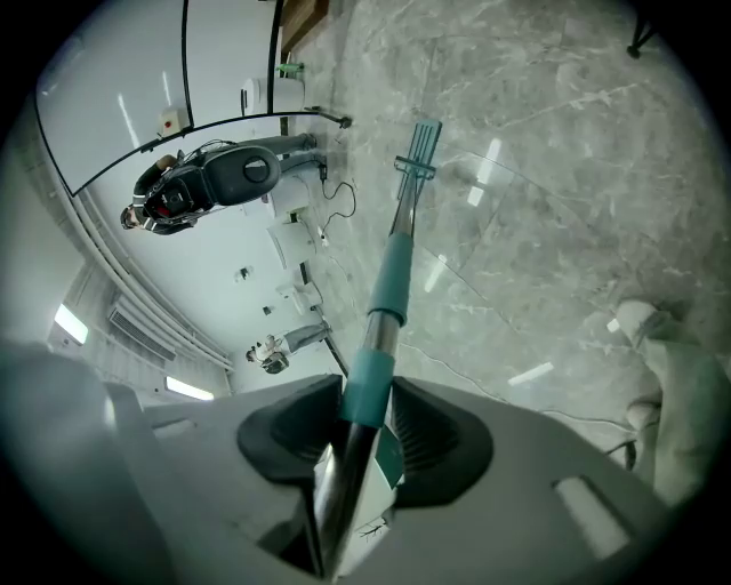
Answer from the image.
Input: i need the depth for the teal sleeve @ (369, 387)
I need it in centimeters. Roughly is fine. Reply in plain English.
Output: The distance from the camera to the teal sleeve @ (369, 387) comes out to 10 cm.
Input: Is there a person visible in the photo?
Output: Yes, there is
Input: Depth order question: does point (246, 306) come after point (249, 415) going away from the camera? Yes or no?
Output: yes
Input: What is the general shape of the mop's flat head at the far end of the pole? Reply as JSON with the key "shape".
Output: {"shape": "rectangular"}
Input: What is the depth value of point (286, 326), in centimeters? Roughly is fine. Reply in plain English.
Output: Point (286, 326) has a depth from the camera of 353 cm.
Input: How far is point (246, 306) to the teal sleeve @ (369, 387), in centimeters? Roughly is fine. Reply in plain English.
Output: Point (246, 306) and the teal sleeve @ (369, 387) sit about 335 cm from each other.
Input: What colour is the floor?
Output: Grey
